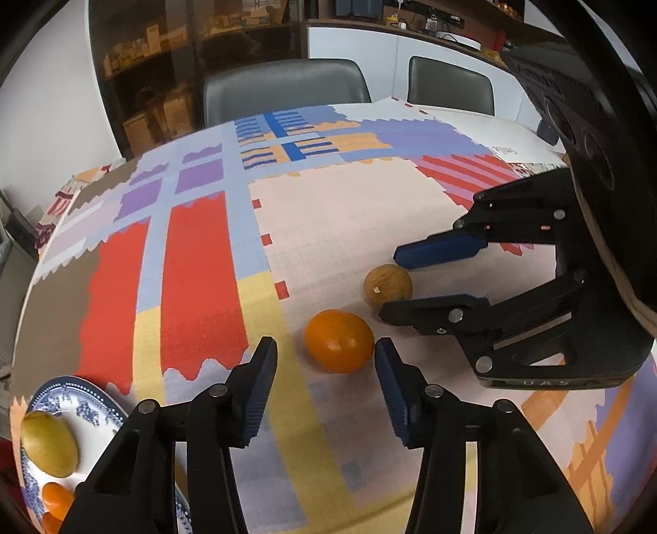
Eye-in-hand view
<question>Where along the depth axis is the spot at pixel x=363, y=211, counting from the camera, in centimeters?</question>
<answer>Somewhere near 21.4 centimeters.</answer>
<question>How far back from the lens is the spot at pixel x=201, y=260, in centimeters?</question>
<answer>Maybe 18.1 centimeters.</answer>
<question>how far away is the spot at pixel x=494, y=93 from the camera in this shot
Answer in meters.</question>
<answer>Somewhere near 0.967 meters.</answer>
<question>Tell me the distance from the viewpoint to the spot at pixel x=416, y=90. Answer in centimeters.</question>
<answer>I'd estimate 59.4 centimeters.</answer>
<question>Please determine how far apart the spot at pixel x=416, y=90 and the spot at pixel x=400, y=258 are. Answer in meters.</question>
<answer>roughly 0.765 meters</answer>
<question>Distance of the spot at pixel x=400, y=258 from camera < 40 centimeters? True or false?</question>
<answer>true</answer>
